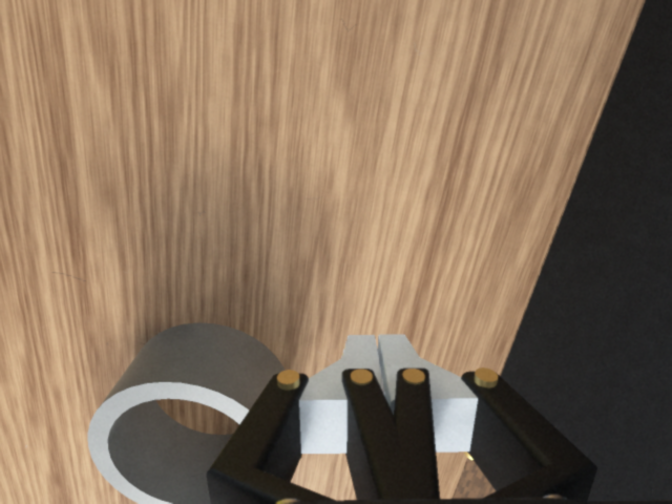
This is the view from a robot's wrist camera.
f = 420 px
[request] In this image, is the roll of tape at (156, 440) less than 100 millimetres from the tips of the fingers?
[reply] No.
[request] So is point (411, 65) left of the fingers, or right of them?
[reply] Right.
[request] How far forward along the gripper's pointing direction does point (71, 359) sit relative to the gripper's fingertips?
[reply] 118 millimetres.
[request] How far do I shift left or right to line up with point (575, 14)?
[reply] 88 millimetres right.
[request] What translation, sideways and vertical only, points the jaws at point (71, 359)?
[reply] 165 millimetres left, then 86 millimetres down.
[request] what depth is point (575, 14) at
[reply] 168 millimetres.
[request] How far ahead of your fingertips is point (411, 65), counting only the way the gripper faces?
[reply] 104 millimetres.
